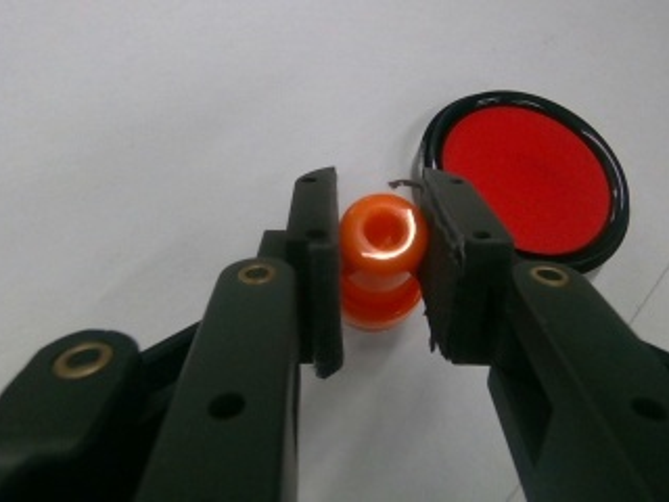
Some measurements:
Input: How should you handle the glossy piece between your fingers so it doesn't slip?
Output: Keep a steady, gentle grip on its smooth sides and move it slowly.
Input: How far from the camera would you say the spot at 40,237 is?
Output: Around 12.5cm
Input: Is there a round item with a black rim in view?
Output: Yes, there is one.
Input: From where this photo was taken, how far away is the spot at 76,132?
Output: Around 14.0cm
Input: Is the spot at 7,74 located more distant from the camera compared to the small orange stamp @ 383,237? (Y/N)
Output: Y
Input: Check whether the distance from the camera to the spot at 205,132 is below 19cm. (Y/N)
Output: Y
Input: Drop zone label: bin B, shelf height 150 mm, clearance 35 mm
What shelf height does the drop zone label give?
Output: 150 mm
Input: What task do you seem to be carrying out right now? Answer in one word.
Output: Grasping
